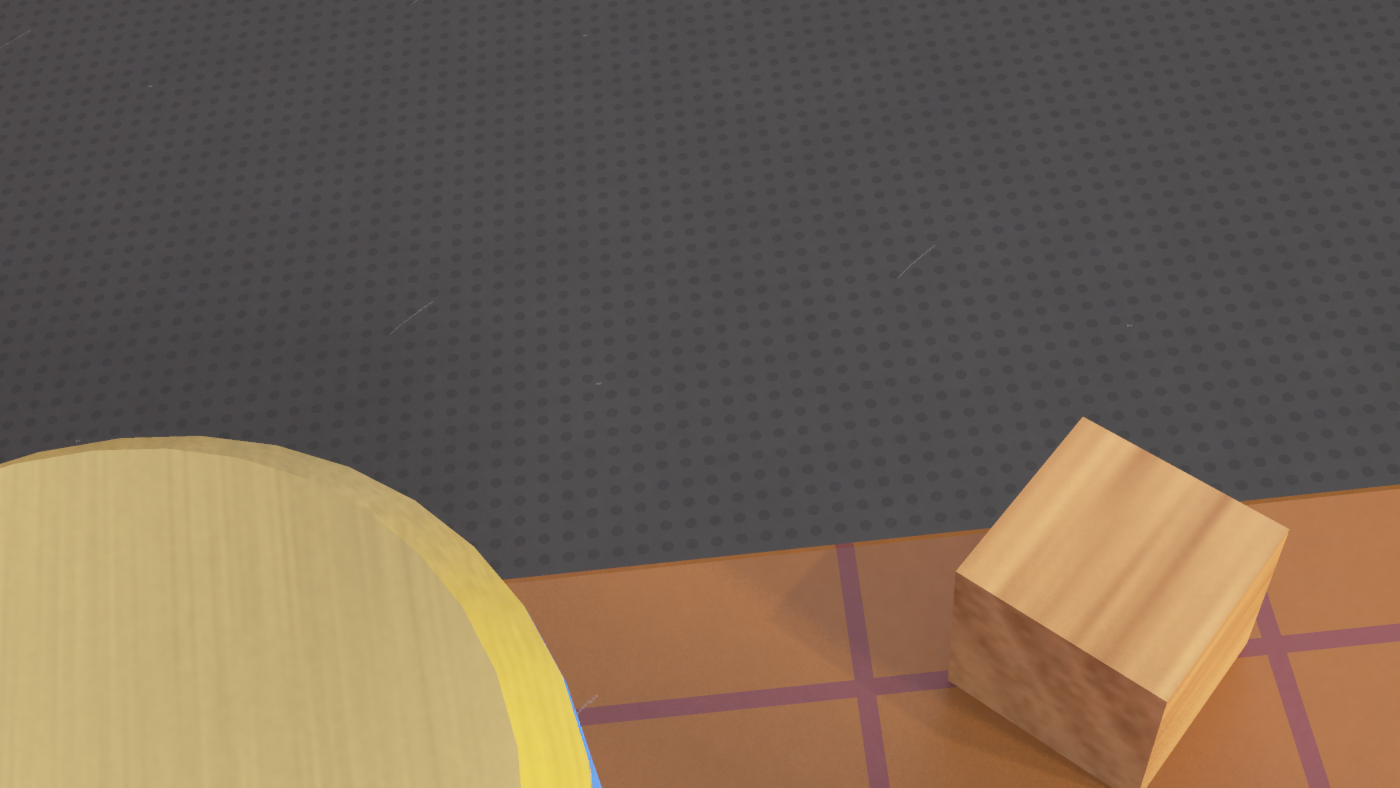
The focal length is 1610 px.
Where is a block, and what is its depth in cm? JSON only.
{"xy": [1109, 604], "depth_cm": 19.6}
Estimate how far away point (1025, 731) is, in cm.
21.8
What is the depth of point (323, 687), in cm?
10.7
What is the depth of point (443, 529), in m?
0.118
